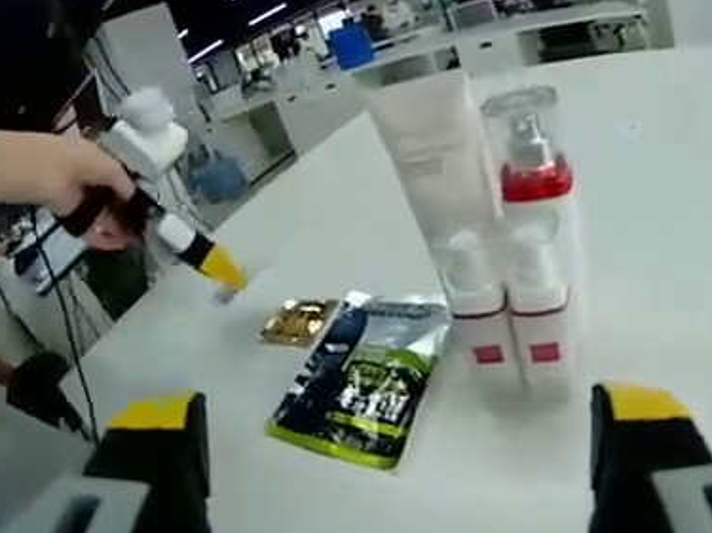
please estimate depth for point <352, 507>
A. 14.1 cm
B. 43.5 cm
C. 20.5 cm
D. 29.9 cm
C
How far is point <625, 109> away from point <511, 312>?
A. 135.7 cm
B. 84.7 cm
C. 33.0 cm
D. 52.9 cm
D
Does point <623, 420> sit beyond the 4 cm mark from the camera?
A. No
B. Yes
B
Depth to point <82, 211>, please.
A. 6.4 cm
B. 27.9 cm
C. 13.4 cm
B
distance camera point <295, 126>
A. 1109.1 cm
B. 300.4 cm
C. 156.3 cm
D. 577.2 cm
B
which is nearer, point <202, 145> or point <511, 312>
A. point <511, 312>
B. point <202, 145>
A
